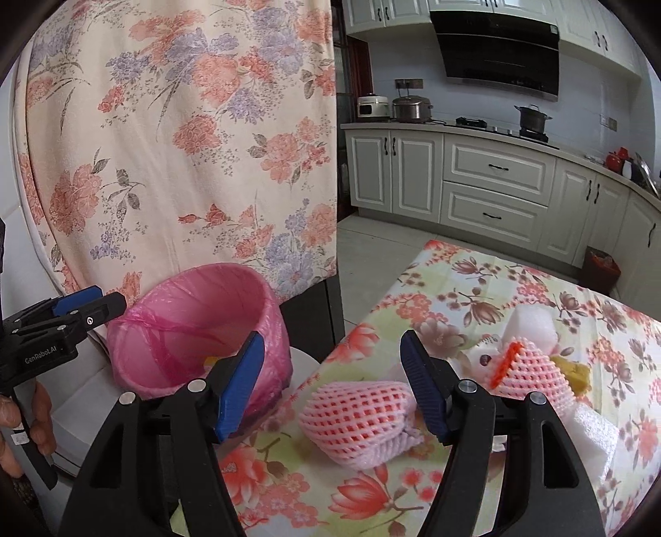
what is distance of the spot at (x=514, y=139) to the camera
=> Looks like 101.9 cm.
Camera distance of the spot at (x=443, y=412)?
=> 6.6 cm from the camera.
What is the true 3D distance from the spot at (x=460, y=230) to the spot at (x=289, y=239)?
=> 140.8 cm or so.
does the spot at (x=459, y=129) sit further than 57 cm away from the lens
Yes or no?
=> yes
